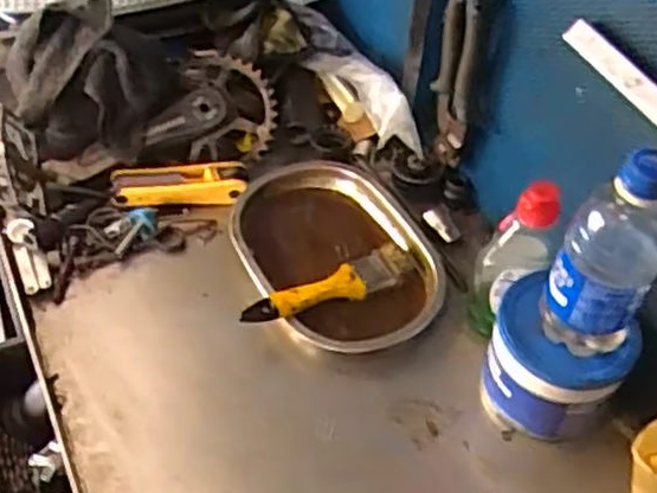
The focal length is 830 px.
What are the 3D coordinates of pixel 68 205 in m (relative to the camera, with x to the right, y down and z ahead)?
(-0.244, -0.038, 0.773)

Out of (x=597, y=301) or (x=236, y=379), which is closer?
(x=597, y=301)

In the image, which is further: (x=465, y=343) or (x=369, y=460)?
(x=465, y=343)

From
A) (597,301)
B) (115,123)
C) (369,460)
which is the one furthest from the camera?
(115,123)

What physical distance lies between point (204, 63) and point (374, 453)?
454 mm

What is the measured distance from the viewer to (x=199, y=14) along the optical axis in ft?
2.968

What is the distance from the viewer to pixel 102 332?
706 mm

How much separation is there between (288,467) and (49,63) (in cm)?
44.3

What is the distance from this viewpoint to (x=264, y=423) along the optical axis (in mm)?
662

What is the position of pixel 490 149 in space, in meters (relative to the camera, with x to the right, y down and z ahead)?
(0.148, -0.088, 0.759)

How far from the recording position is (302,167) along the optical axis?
2.667 feet

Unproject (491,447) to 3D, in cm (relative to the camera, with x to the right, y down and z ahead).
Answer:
(12.8, 15.7, 65.5)

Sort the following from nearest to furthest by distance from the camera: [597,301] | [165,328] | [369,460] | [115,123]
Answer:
[597,301], [369,460], [165,328], [115,123]

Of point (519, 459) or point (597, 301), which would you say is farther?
point (519, 459)

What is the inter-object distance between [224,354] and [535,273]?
0.263 metres

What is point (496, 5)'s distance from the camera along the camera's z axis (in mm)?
651

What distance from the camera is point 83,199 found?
0.778 meters

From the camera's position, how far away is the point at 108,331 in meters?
0.706

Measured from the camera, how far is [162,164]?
80.5 cm

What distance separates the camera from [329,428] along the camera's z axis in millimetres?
663

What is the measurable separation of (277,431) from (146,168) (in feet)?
0.971

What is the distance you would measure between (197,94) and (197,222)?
5.42 inches

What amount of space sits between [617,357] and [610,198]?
0.438 ft
